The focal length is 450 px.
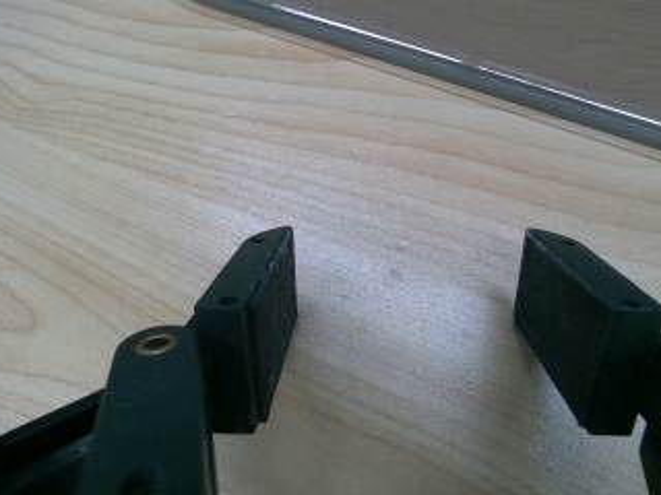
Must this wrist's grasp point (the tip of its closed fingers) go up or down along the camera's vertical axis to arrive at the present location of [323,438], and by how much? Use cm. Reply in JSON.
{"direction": "down", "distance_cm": 3.3}

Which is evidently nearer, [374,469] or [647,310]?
[647,310]

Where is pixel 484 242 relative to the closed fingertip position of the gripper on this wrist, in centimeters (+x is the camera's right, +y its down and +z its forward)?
(2.1, -0.8, 0.3)

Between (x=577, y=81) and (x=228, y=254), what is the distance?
0.121 m

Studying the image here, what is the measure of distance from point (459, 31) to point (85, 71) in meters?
0.128

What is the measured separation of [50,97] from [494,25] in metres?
0.151

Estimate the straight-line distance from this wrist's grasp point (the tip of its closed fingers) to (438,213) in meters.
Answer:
0.020

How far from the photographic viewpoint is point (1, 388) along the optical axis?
106 mm

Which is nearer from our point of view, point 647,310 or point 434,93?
point 647,310

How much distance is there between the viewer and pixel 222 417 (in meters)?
0.070

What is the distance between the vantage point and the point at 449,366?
99mm

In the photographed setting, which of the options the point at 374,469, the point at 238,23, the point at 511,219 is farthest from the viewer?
the point at 238,23

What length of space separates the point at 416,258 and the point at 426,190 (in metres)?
0.022

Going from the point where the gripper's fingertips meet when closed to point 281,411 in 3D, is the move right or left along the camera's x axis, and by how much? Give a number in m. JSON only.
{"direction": "left", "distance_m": 0.029}

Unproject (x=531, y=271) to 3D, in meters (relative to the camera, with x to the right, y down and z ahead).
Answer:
(0.038, 0.005, 0.082)

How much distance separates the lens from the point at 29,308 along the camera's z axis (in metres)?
0.115

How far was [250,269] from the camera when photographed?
77 mm

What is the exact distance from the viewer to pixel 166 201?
0.420 ft

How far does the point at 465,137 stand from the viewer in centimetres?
13.1

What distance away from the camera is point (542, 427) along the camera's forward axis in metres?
0.091

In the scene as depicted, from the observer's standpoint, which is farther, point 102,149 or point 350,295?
point 102,149

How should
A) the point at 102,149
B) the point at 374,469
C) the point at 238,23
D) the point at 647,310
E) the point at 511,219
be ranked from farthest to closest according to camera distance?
the point at 238,23 → the point at 102,149 → the point at 511,219 → the point at 374,469 → the point at 647,310

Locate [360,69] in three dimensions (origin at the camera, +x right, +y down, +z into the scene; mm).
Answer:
(10, -60, 149)

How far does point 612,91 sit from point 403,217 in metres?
0.083

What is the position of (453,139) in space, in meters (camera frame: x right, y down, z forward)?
(0.037, -0.032, 0.131)

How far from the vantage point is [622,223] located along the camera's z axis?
11.3 cm

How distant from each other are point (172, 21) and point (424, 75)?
9.5 centimetres
